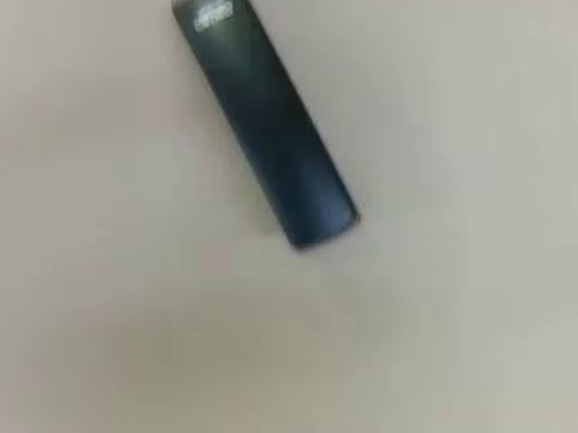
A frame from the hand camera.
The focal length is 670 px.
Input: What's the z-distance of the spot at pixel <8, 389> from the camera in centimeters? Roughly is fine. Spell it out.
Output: Thirty-three centimetres
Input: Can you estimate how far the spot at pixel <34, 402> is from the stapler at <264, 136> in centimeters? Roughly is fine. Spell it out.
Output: Nineteen centimetres
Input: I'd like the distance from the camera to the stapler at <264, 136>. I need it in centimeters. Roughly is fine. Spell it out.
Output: Twenty-eight centimetres
